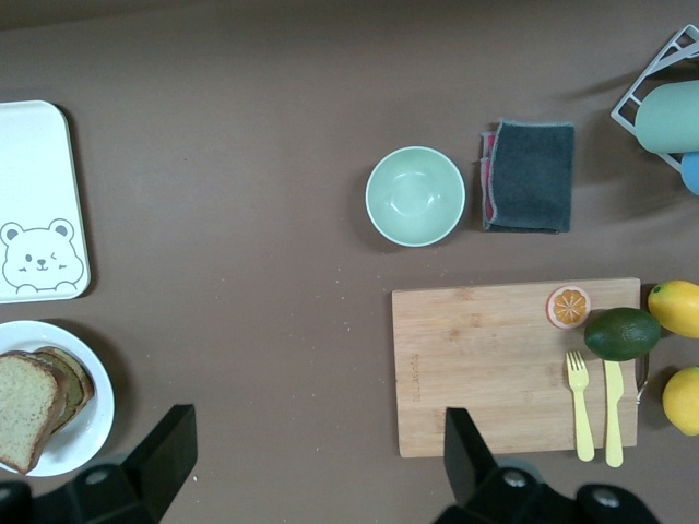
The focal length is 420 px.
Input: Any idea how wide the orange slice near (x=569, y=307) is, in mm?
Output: Around 59 mm, I'd say.
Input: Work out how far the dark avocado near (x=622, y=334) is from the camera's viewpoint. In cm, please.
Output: Roughly 51 cm from the viewpoint.
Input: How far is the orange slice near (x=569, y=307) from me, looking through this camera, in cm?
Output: Roughly 56 cm.
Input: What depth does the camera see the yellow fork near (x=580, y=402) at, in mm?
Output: I'd estimate 573 mm.
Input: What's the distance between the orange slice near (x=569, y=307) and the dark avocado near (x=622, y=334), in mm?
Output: 69 mm
